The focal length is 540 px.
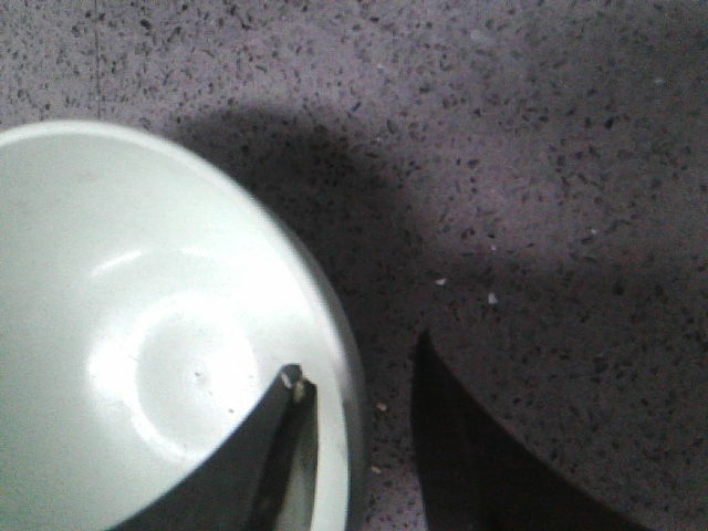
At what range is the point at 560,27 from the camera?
13.8 centimetres

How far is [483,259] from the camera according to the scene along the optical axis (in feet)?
0.466

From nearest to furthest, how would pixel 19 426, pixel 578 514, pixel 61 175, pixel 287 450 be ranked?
pixel 578 514, pixel 287 450, pixel 61 175, pixel 19 426

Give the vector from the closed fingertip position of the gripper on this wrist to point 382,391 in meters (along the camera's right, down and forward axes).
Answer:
(0.006, 0.006, 0.032)

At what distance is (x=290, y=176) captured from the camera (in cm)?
15.8

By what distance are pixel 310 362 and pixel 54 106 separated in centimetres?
12.3

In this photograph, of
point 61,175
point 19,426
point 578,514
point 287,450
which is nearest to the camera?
point 578,514

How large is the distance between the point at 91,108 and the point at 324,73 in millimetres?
80

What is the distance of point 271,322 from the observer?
0.154 meters

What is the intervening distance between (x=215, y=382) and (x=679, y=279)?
0.418 ft

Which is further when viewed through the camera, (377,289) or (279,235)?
(377,289)

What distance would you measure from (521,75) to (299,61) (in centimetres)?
6.2

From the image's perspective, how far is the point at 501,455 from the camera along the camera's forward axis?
0.077 metres

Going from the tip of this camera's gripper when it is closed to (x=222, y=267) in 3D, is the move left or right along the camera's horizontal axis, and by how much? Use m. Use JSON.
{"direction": "left", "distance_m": 0.040}

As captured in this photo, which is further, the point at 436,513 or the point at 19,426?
the point at 19,426

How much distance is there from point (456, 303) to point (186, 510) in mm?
93

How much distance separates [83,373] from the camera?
0.552 feet

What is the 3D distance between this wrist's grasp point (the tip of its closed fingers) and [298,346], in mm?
36

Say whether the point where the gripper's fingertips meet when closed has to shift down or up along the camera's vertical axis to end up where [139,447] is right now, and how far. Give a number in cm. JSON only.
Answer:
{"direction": "down", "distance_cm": 2.8}

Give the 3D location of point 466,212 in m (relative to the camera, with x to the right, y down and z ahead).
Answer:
(0.029, -0.011, 0.144)

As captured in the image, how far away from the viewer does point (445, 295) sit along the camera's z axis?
0.476 ft

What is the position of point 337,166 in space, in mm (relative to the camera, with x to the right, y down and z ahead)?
(-6, -25, 154)

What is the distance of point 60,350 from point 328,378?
0.291ft

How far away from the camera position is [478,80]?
0.469 ft

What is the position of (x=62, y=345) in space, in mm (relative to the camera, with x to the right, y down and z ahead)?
(-90, 28, 166)

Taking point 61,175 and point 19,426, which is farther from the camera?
point 19,426

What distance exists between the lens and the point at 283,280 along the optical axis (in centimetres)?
14.8
